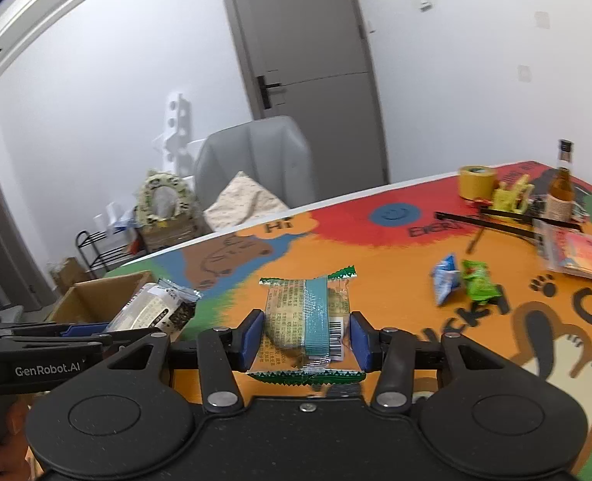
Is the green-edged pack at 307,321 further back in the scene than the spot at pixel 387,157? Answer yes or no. No
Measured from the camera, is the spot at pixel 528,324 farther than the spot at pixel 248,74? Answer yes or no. No
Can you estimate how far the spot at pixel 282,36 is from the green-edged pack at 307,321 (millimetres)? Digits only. 1994
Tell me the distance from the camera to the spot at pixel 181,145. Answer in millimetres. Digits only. 1778
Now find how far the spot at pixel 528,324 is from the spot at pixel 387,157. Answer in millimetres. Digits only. 1959
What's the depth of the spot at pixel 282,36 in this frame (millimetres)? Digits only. 1566
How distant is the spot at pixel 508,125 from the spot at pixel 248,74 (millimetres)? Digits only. 1561
